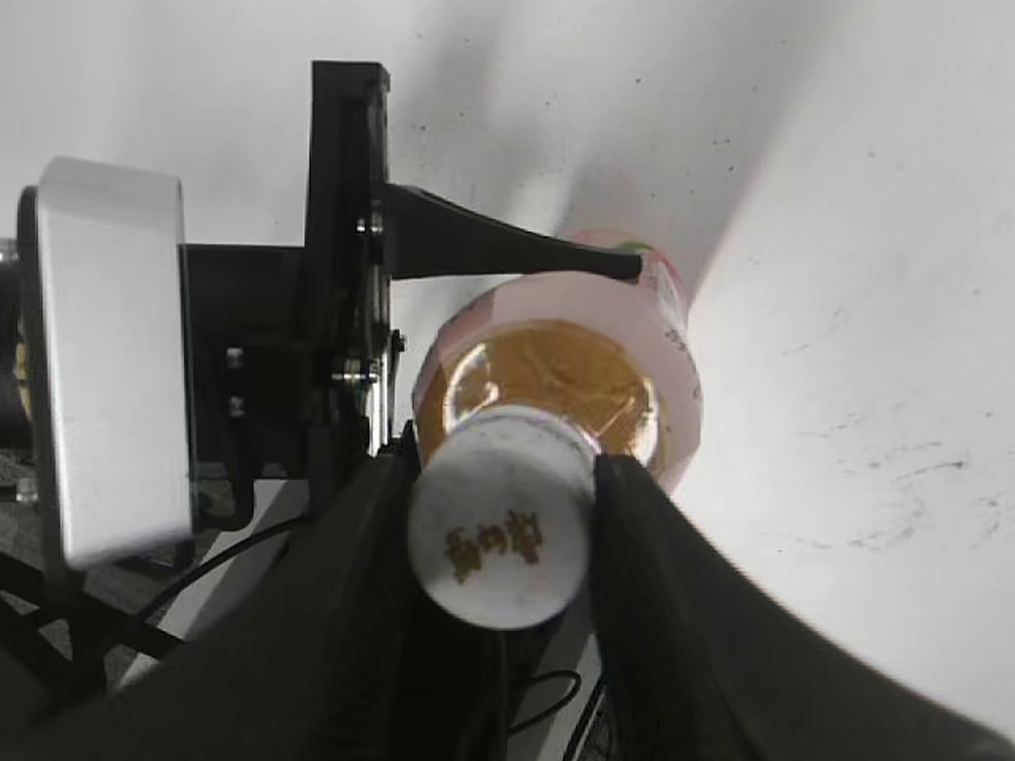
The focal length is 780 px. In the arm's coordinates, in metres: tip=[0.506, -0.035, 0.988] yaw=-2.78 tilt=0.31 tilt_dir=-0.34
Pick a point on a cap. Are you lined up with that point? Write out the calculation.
Cap: pixel (498, 531)
Where the gripper would land: (504, 514)
Gap right in the image: about 0.000 m
Gap up in the image: about 0.001 m
Image right, in the arm's axes = (cos(yaw), sin(yaw)) = (cos(-2.78), sin(-2.78)) = (-0.935, -0.354)
Image up, in the arm's axes = (-sin(yaw), cos(yaw)) = (0.354, -0.935)
Move = gap right * image right + gap up * image up = 0.000 * (-0.935, -0.354) + 0.001 * (0.354, -0.935) = (0.000, -0.001) m
Goal = tip + move = (0.506, -0.035) + (0.000, -0.001) = (0.506, -0.036) m
Distance to move = sqrt(0.000^2 + (-0.001)^2) = 0.001 m
Lined up (within 0.02 m)? 0.001 < 0.02, so yes
